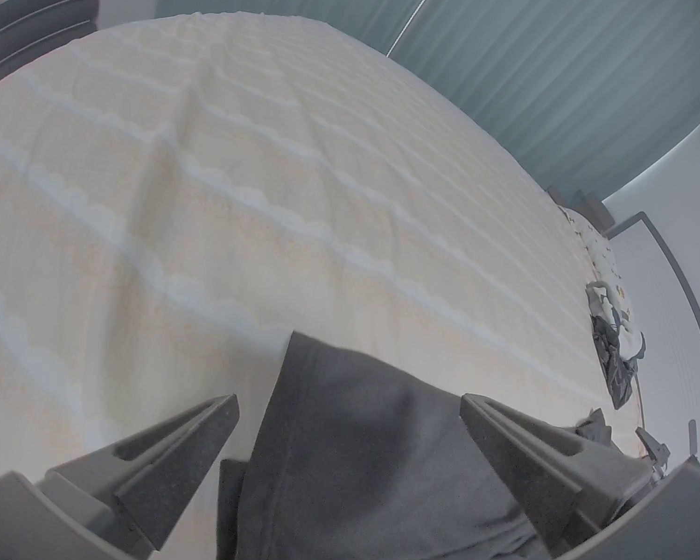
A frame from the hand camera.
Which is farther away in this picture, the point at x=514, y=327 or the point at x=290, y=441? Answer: The point at x=514, y=327
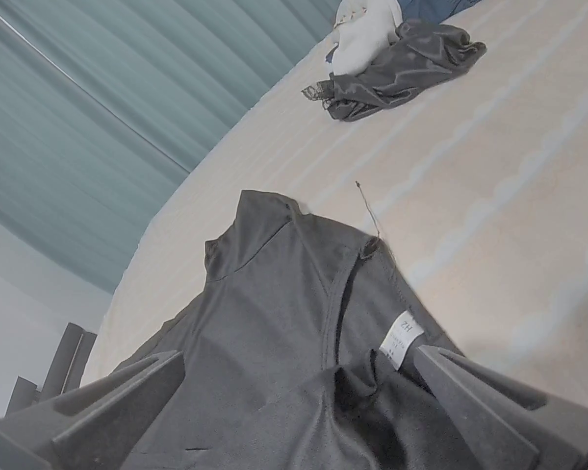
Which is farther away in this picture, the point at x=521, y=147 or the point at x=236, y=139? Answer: The point at x=236, y=139
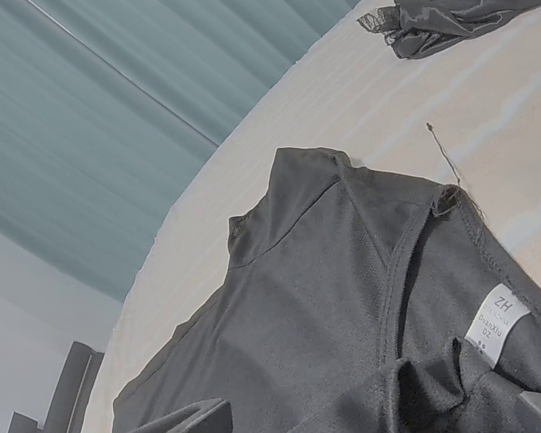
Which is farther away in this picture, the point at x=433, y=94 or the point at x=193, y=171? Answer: The point at x=193, y=171
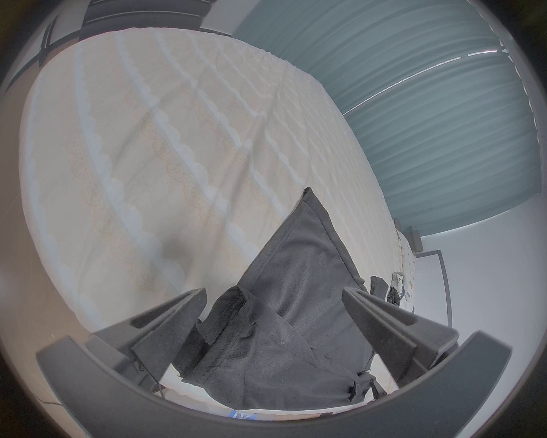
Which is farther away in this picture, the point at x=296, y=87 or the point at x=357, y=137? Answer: The point at x=357, y=137
